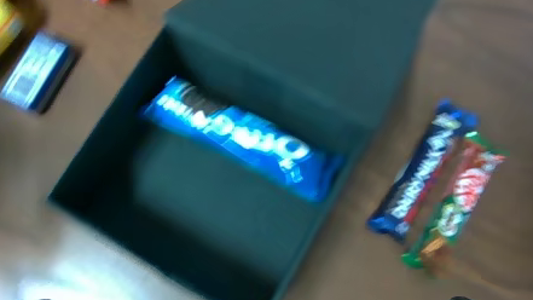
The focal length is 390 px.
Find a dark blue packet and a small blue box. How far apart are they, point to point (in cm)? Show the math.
Dark blue packet: pixel (455, 121), depth ~ 36.7 cm
Small blue box: pixel (38, 76), depth ~ 38.9 cm
Offset in the image plane ~ 40.7 cm
Depth offset = 38.9 - 36.7 = 2.2 cm
Distance = sqrt(offset in the image plane**2 + depth offset**2) = sqrt(40.7**2 + 2.2**2) = 40.8 cm
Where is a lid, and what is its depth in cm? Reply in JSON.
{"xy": [323, 24], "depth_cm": 36.7}
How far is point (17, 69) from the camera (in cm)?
39.1
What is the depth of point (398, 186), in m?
0.360
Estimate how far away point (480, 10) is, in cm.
41.3
